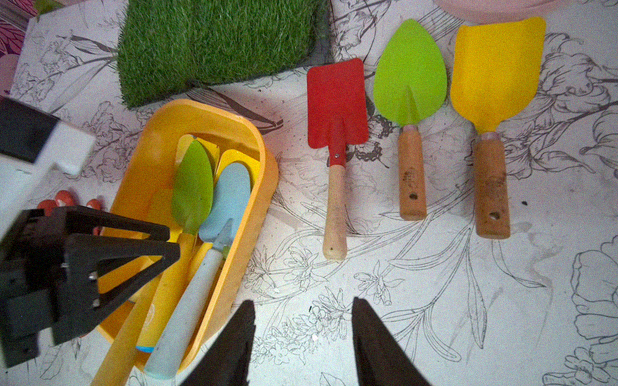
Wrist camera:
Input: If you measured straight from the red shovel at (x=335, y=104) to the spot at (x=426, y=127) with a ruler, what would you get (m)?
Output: 0.099m
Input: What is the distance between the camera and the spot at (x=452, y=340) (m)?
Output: 0.193m
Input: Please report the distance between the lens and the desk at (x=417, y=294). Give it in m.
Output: 0.206m
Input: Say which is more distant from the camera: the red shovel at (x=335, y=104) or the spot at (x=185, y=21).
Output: the spot at (x=185, y=21)
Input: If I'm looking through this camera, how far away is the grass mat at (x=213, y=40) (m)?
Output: 0.293m
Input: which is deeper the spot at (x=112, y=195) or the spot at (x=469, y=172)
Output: the spot at (x=112, y=195)
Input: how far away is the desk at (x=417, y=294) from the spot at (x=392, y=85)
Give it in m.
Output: 0.200m
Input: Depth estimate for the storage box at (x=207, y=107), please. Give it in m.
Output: 0.226m
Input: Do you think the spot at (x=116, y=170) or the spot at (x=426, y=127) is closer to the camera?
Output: the spot at (x=426, y=127)
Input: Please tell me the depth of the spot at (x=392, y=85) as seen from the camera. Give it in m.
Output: 0.234m
